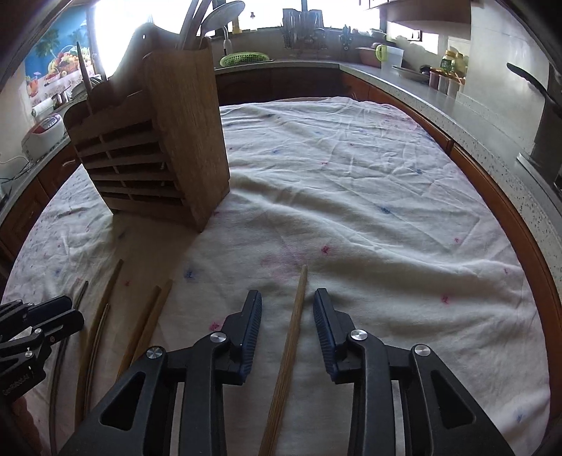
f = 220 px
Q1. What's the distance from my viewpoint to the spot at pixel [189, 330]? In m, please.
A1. approximately 0.107 metres

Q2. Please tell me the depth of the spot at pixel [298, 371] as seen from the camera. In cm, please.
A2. approximately 9.3 centimetres

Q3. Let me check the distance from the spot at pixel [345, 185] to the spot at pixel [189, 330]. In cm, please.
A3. approximately 16.4 centimetres

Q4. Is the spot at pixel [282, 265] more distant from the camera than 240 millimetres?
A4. no

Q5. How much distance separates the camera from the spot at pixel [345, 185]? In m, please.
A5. approximately 0.181 metres

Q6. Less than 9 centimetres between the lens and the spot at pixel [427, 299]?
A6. no

